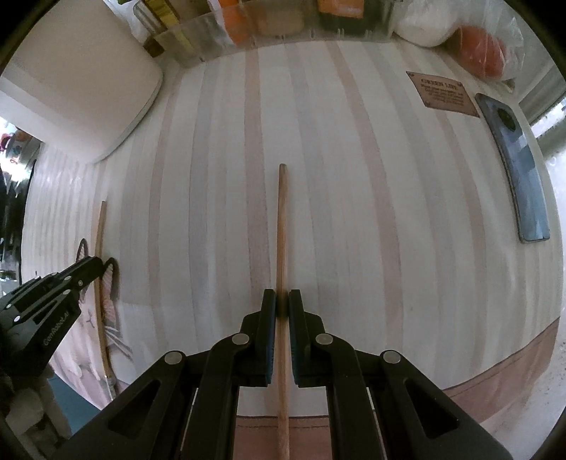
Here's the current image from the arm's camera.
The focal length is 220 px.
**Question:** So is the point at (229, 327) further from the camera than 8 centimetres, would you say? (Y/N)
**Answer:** Y

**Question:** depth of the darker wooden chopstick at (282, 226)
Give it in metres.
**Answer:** 0.139

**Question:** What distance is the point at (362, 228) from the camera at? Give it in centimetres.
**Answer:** 13.2

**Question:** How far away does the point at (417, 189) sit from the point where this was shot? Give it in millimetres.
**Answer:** 129

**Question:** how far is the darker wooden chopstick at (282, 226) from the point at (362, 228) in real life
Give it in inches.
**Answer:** 2.0

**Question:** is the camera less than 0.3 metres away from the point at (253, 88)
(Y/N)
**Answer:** Y

